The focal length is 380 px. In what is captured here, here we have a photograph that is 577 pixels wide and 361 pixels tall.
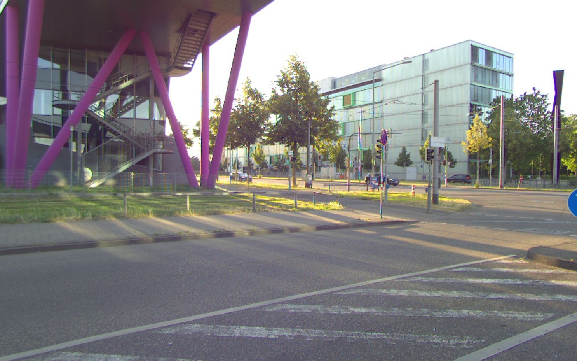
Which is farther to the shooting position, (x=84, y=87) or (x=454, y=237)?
(x=84, y=87)

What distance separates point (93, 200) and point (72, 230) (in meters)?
9.51

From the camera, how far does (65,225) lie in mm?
9783

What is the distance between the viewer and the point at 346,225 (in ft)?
40.3

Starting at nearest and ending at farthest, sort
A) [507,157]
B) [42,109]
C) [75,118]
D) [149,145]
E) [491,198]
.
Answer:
[491,198]
[75,118]
[149,145]
[42,109]
[507,157]

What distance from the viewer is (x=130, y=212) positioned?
12344mm

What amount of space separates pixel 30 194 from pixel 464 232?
2038 centimetres

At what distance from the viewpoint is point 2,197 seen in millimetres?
18459

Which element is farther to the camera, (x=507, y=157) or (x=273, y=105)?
(x=507, y=157)

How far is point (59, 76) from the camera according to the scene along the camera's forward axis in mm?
32167

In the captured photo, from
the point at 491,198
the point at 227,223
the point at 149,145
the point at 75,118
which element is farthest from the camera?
the point at 149,145

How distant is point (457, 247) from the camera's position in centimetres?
856

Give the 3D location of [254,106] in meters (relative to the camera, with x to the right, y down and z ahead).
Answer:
(-4.41, -9.05, 48.31)

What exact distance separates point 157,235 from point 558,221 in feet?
43.2

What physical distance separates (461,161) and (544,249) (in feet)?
244

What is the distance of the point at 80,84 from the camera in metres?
33.0

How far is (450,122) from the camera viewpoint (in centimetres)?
7775

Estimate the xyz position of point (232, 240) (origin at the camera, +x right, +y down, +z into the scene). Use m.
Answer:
(-1.34, 1.36, 9.07)

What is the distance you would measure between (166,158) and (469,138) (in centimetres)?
3061

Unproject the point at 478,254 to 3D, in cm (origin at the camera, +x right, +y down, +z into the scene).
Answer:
(371, 139, 766)

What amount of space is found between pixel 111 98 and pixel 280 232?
102 ft

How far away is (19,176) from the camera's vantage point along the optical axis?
23899mm

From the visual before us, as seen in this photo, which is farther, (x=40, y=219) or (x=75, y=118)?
(x=75, y=118)
